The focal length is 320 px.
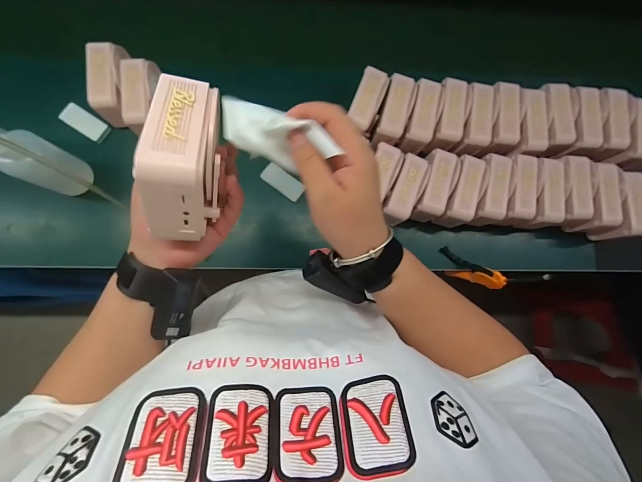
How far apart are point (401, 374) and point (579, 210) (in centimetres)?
58.9

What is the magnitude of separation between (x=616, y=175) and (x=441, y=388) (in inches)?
26.02

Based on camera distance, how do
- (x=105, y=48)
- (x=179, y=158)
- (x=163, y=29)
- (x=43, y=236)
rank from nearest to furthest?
1. (x=179, y=158)
2. (x=105, y=48)
3. (x=43, y=236)
4. (x=163, y=29)

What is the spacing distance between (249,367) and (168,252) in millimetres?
154

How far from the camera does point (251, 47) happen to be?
3.159ft

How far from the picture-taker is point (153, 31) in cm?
88.8

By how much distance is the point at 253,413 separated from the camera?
196mm

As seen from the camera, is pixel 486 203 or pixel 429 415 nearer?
pixel 429 415

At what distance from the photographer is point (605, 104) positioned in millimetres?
627

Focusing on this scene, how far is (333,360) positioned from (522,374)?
7.26 inches

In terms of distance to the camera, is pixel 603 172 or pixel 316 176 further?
pixel 603 172

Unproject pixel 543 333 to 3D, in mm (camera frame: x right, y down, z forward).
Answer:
(824, 344, 1178)

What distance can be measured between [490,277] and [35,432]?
67.1 cm

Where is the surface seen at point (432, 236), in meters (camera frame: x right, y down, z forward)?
(0.239, -0.010, 0.682)

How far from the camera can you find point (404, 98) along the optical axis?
60.1cm

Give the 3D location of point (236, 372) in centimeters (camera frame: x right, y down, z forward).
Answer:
(-5.7, 8.9, 21.4)

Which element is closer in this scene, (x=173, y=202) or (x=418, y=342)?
(x=173, y=202)

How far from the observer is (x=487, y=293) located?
1358 mm

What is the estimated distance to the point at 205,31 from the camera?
35.57 inches

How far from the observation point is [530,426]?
0.252m

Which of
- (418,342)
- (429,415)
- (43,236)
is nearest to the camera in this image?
(429,415)

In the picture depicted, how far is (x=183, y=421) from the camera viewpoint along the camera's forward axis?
188 mm

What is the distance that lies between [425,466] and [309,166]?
0.693 ft
